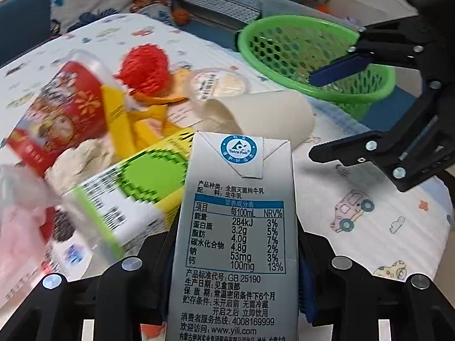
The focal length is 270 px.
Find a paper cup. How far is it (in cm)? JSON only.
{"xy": [260, 113], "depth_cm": 21.2}
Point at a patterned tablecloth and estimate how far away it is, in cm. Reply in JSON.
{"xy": [367, 233], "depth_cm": 20.4}
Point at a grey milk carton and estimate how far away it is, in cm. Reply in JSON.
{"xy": [234, 242], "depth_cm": 9.3}
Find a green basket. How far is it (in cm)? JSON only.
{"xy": [279, 29], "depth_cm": 50.3}
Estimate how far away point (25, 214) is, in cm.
14.9
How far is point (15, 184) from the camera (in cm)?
15.7
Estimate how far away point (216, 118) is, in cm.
22.4
